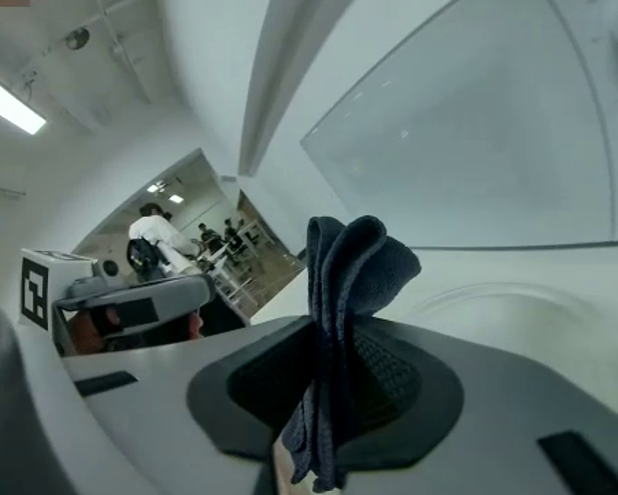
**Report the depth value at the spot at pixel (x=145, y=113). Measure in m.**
2.157

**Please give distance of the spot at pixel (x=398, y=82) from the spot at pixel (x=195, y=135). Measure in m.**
3.159

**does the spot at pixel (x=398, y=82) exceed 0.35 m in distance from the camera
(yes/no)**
no

